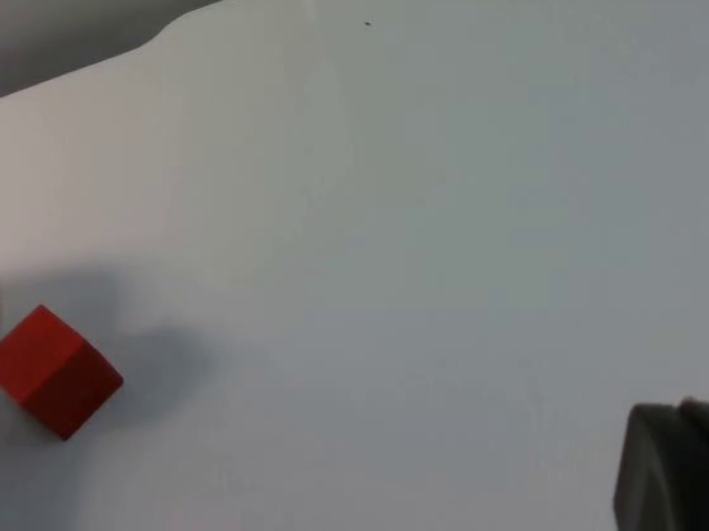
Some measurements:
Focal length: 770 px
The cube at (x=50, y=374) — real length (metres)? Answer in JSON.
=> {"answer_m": 0.069}
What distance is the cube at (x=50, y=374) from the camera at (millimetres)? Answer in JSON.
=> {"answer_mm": 439}
